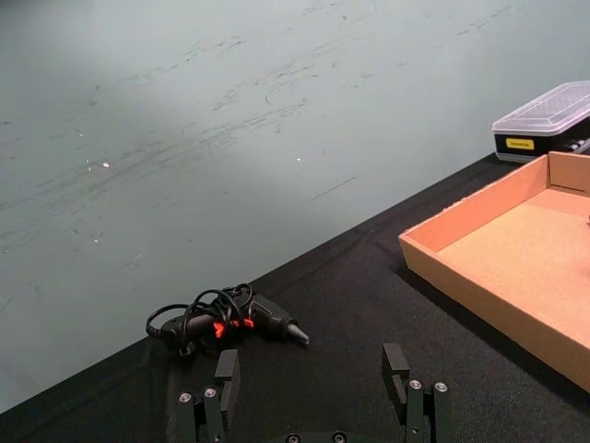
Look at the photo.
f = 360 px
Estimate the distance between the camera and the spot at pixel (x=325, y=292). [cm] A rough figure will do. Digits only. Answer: 38
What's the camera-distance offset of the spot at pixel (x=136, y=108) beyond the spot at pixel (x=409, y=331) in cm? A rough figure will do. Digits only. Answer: 31
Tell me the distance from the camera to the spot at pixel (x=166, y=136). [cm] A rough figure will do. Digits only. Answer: 64
